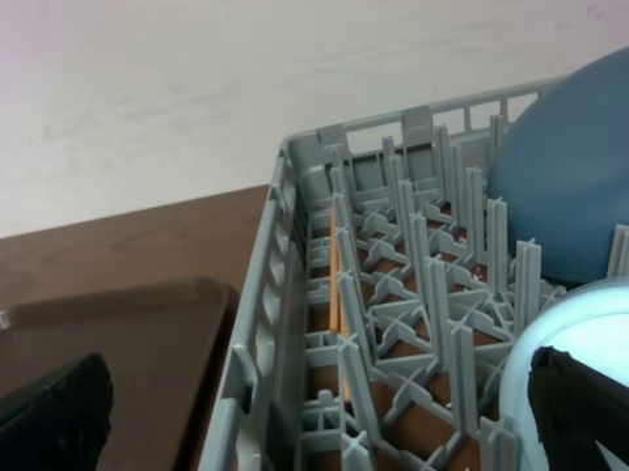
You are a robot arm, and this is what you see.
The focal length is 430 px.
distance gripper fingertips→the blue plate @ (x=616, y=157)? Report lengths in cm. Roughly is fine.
The blue plate @ (x=616, y=157) is 25 cm away.

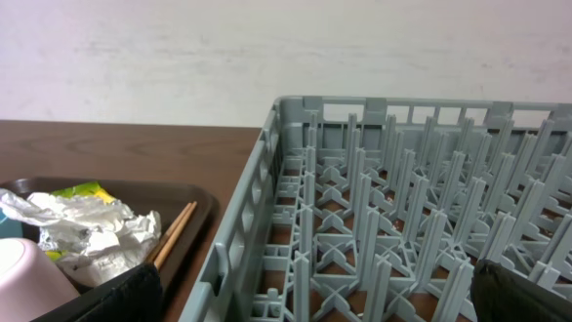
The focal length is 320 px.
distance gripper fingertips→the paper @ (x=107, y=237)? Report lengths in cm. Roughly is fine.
The paper @ (x=107, y=237) is 27 cm away.

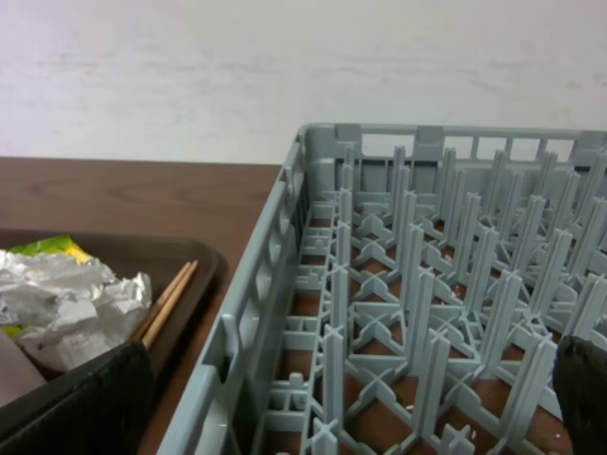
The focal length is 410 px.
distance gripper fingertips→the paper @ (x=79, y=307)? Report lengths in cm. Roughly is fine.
The paper @ (x=79, y=307) is 27 cm away.

